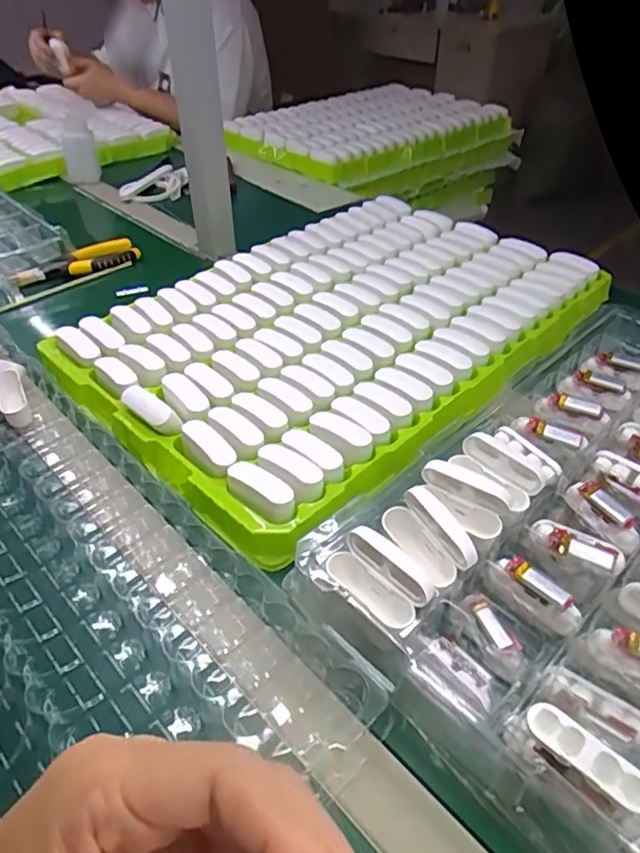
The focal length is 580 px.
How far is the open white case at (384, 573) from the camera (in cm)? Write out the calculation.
Endpoints: (348, 534), (426, 605)
Physical size ≈ 6.8 cm
Size in pixels = sqrt((426 - 348)^2 + (605 - 534)^2) = 105 px
Depth = focal length * physical size / size in pixels = 580 * 6.8 / 105 = 37.6 cm
